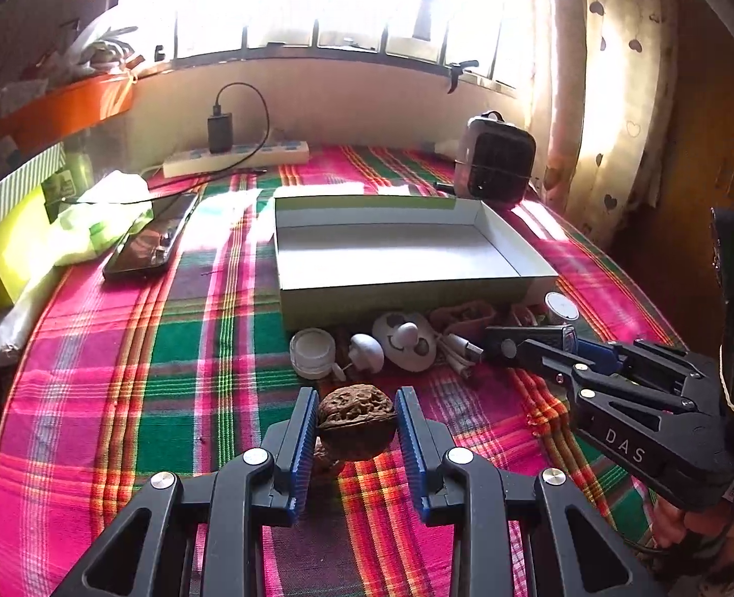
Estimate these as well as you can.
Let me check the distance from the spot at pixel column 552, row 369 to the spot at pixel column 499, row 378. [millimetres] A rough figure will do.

They're about 60 mm apart.

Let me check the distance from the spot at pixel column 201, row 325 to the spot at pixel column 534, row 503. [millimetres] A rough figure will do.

They're about 219 mm apart.

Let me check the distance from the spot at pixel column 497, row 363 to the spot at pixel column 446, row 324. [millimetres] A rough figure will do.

They're about 47 mm apart.

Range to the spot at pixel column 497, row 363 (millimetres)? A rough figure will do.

Maybe 205 mm.

